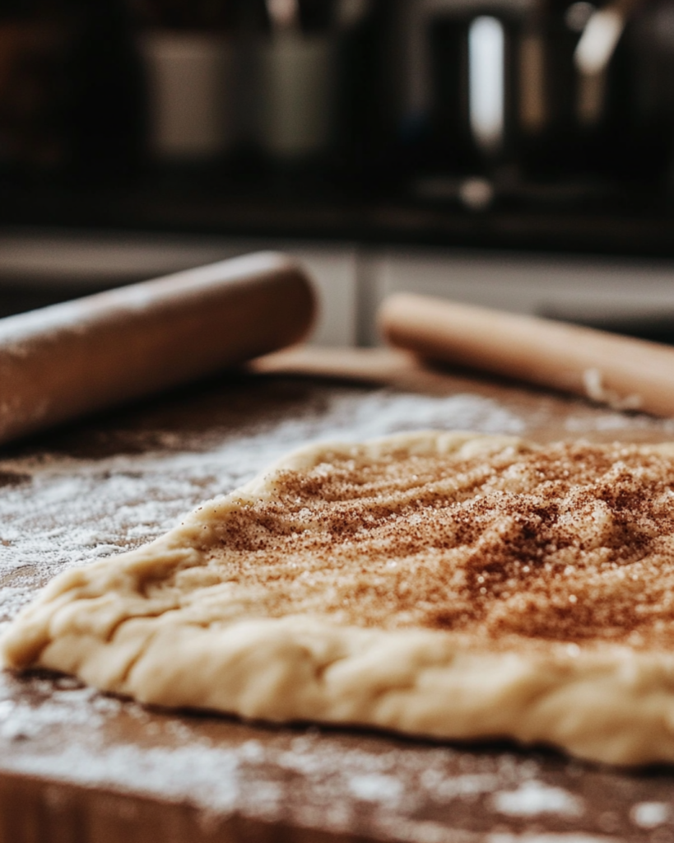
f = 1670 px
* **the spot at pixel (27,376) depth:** 118 centimetres
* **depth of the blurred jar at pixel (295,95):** 186 centimetres
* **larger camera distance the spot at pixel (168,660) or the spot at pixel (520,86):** The spot at pixel (520,86)
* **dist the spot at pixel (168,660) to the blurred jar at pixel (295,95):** 103 centimetres
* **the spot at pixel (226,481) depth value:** 114 centimetres
